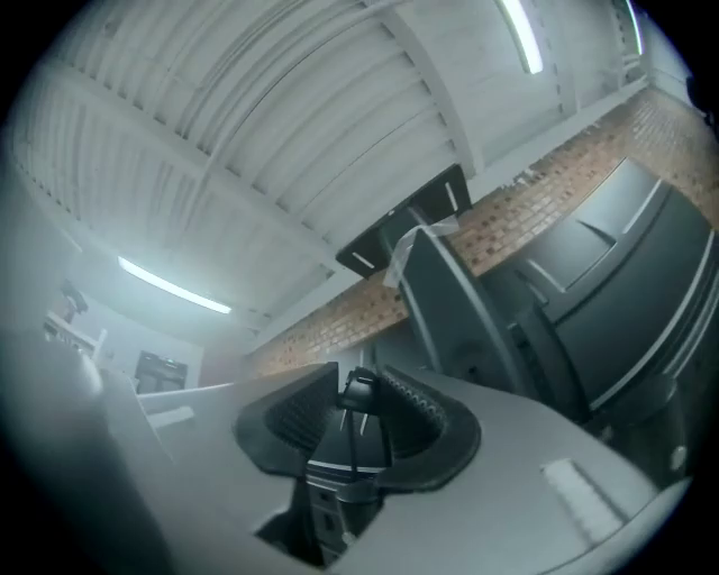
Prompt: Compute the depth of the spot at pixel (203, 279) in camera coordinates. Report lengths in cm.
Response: around 137.7 cm

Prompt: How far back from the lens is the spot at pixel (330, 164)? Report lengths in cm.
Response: around 96.2 cm

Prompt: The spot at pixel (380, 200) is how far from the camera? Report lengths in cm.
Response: around 120.8 cm

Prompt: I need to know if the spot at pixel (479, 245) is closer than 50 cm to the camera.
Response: nope

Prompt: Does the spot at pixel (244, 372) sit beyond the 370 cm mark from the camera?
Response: nope

